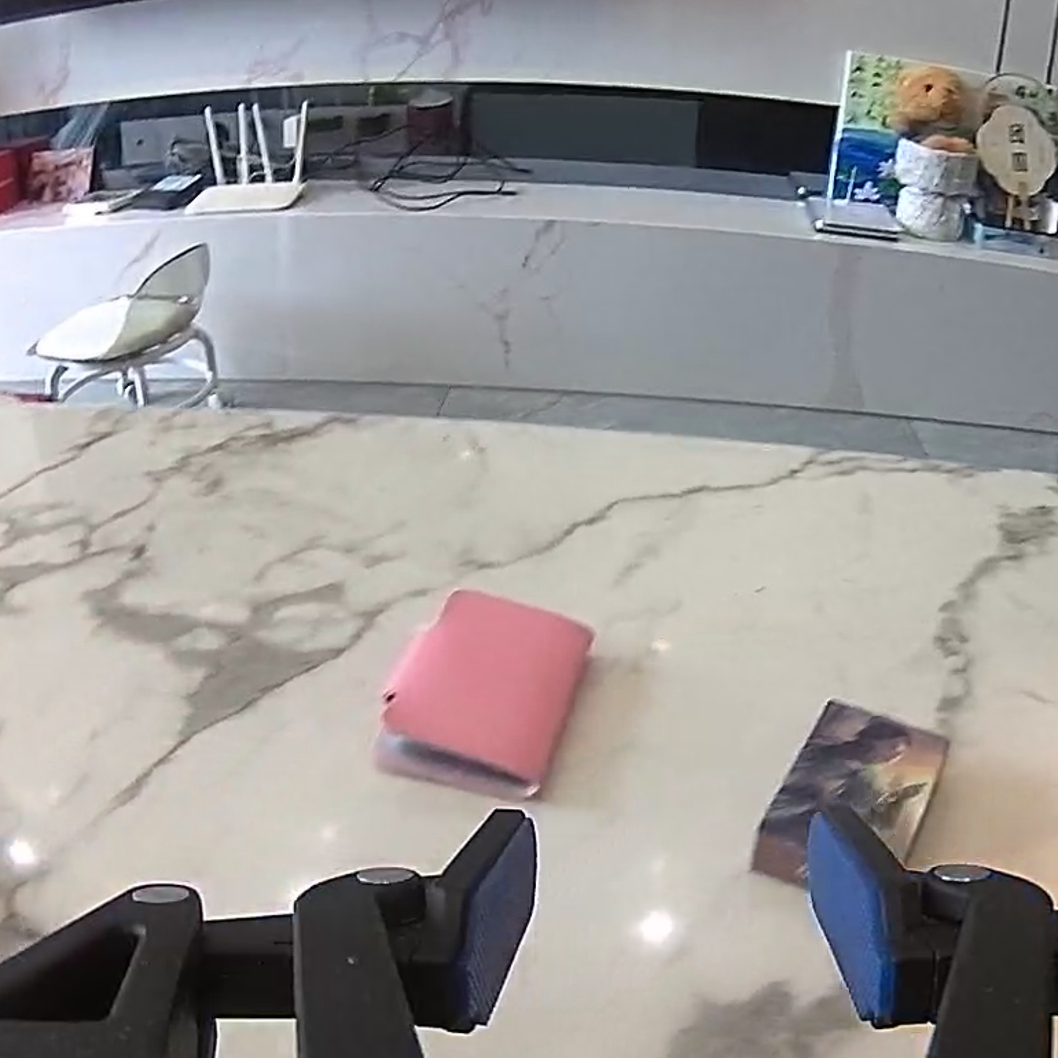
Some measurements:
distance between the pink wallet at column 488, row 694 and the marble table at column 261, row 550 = 7.8 in
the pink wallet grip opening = 3.1 in
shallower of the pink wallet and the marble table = The pink wallet
